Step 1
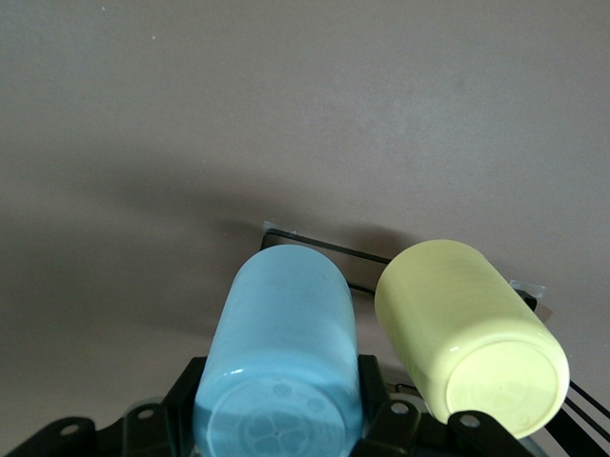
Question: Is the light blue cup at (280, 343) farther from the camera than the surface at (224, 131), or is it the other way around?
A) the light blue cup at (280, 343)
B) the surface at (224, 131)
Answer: B

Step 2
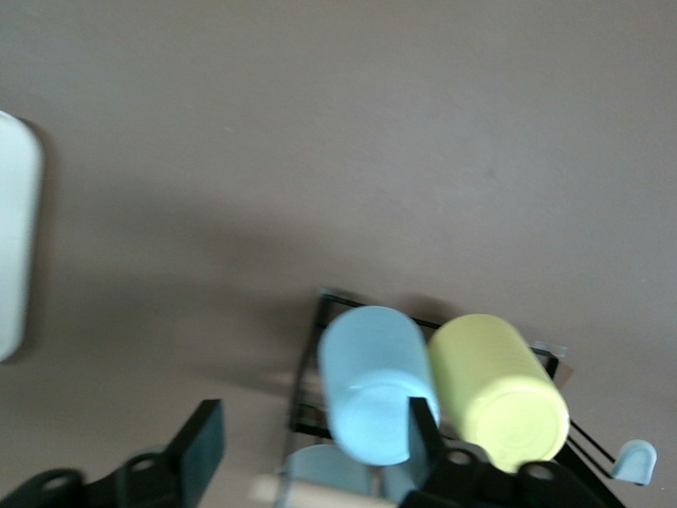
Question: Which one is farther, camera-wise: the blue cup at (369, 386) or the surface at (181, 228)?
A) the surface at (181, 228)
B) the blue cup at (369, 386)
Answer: A

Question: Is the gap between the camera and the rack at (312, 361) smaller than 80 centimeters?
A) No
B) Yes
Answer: B

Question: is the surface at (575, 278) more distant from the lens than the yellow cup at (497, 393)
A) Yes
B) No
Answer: A

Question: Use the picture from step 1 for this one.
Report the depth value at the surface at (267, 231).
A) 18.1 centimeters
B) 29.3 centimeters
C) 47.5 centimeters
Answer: B

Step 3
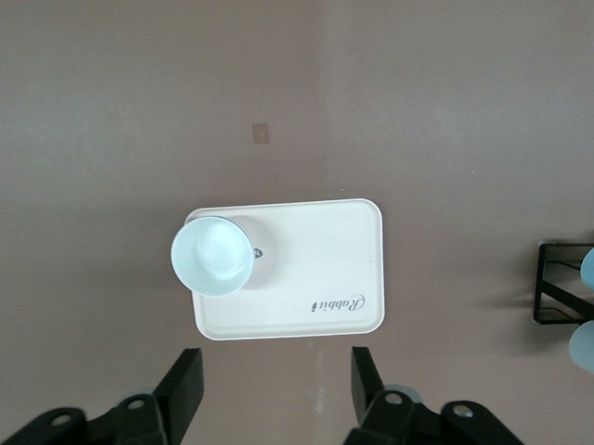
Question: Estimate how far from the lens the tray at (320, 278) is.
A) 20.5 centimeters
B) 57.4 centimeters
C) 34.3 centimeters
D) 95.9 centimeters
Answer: B

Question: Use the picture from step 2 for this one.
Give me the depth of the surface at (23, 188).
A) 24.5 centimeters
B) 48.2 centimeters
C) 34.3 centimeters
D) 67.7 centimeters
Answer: C

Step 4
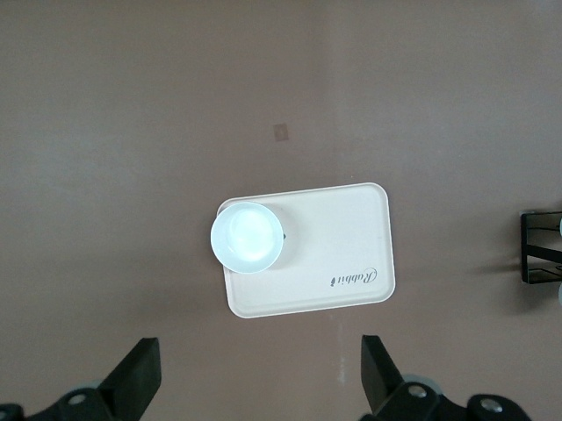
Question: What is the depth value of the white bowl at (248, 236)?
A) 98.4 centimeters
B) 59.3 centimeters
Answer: B

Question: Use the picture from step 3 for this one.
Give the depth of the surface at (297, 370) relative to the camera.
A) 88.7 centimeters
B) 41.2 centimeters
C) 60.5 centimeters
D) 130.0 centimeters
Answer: C

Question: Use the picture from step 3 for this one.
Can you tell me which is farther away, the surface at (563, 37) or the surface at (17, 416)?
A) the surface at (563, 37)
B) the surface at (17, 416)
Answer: B

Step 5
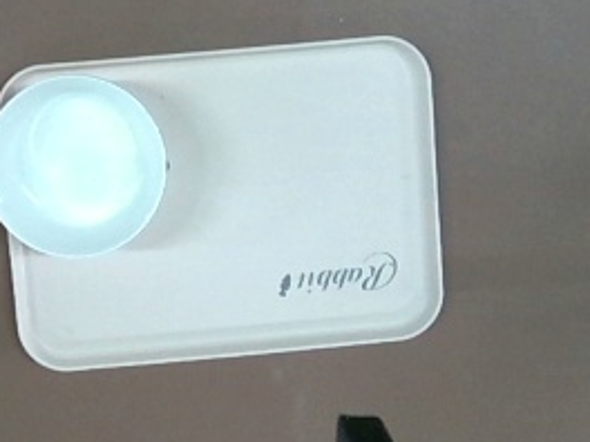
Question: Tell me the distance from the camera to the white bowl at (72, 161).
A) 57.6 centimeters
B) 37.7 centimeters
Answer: A

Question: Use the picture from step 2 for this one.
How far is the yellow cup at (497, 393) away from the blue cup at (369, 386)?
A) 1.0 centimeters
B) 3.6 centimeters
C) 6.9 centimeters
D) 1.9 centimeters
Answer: C

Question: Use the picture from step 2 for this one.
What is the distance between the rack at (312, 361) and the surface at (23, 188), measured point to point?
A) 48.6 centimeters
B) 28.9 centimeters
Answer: B

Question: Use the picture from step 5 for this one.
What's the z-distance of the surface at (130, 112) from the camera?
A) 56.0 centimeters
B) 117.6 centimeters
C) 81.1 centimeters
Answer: A

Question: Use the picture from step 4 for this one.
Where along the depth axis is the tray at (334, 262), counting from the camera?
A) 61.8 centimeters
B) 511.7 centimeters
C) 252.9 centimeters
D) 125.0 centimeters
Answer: A

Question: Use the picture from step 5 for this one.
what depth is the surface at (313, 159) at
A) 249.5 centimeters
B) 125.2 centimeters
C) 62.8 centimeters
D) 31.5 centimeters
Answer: C

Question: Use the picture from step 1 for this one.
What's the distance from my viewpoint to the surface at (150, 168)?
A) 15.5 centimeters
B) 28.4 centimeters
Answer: B

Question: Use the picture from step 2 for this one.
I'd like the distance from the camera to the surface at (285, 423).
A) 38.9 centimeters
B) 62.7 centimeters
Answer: A

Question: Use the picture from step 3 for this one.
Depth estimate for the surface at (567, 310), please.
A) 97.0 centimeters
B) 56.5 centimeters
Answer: B

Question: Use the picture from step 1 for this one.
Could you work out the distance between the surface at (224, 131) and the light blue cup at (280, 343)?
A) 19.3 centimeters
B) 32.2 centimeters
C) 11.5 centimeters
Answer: A

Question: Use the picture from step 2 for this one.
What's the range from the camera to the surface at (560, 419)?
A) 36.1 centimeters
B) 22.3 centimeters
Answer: B

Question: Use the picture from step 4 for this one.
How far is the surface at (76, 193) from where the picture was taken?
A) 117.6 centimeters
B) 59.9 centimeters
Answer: B

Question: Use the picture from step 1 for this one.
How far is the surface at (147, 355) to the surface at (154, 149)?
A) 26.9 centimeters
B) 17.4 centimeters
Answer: B

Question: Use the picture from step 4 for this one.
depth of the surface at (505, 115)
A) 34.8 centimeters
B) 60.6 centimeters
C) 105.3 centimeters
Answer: B

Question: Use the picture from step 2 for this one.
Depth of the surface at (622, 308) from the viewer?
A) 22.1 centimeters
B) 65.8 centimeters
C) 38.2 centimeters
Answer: C

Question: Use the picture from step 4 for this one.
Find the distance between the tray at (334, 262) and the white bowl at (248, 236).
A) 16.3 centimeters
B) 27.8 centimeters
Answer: A

